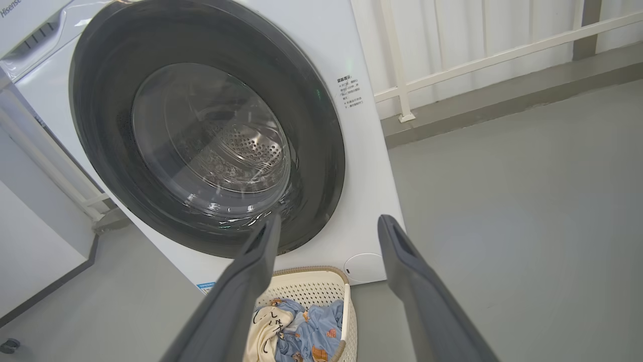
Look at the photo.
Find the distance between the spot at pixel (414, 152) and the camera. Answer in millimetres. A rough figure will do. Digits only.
1068

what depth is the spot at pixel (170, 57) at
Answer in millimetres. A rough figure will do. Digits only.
340

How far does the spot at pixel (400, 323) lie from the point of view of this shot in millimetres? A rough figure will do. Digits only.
508

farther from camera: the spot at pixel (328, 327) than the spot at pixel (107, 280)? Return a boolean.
false

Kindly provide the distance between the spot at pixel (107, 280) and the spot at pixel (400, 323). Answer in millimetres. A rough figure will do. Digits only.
1291

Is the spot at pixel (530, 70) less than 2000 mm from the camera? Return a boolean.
true

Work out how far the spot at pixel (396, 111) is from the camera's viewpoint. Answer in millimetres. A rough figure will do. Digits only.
1231

